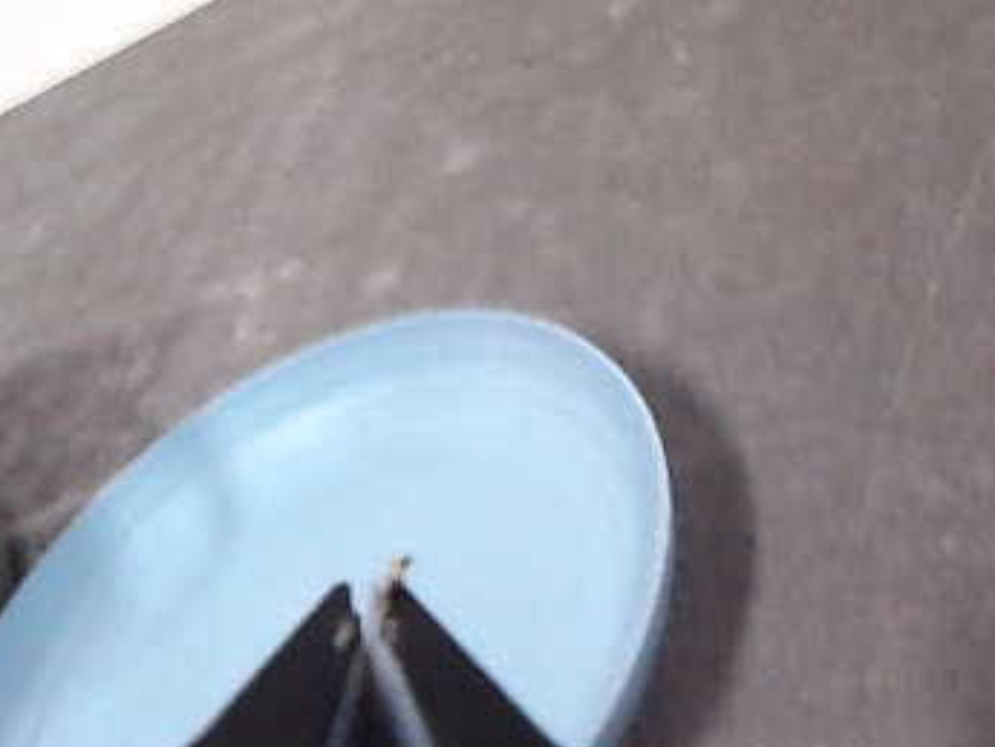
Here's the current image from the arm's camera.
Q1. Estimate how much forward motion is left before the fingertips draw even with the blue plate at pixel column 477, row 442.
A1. 7.6 in

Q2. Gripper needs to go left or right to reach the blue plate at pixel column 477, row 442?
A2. right

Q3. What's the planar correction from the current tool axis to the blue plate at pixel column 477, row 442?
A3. right by 1.1 in; down by 2.7 in

